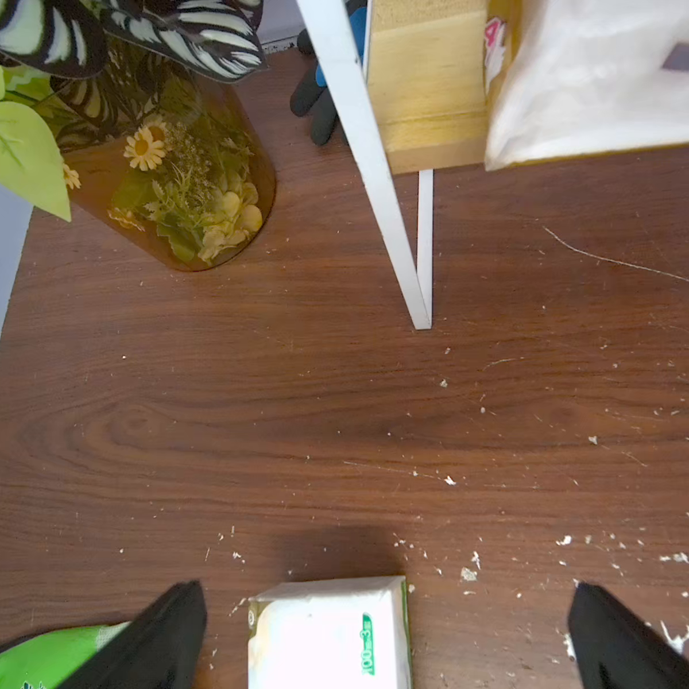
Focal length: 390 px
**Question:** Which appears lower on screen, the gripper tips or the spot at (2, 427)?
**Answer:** The gripper tips are lower in the shot.

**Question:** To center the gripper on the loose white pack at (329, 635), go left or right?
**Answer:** left

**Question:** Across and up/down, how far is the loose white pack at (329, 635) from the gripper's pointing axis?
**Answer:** Go 26 mm left and 125 mm down.

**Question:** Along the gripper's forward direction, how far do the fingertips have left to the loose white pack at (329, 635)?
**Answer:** 63 mm along the approach axis.

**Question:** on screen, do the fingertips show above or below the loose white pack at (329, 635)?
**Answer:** The fingertips appear above the loose white pack at (329, 635) in the picture.

